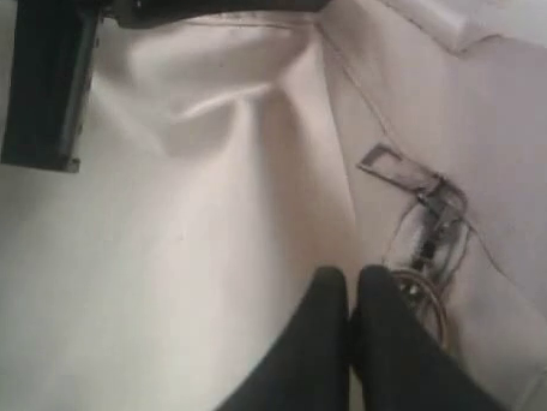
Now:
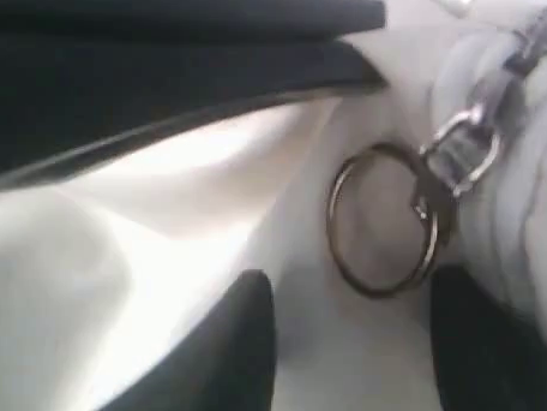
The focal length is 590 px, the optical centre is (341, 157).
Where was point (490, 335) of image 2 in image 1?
on the gripper
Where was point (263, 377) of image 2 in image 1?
on the gripper
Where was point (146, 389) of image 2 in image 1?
on the gripper
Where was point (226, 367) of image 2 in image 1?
on the gripper
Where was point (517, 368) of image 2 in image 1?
on the gripper
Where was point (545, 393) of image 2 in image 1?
on the gripper
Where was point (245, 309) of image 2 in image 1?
on the gripper
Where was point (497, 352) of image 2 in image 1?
on the gripper
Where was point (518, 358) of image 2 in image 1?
on the gripper
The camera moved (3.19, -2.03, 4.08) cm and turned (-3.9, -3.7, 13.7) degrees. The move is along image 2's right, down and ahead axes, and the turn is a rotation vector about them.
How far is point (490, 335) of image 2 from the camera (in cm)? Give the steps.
Match in image 1: it moves with the camera, so can't triangulate
Depth ~ 8.8 cm
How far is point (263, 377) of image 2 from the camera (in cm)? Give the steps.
Match in image 1: it moves with the camera, so can't triangulate
Depth ~ 10.6 cm
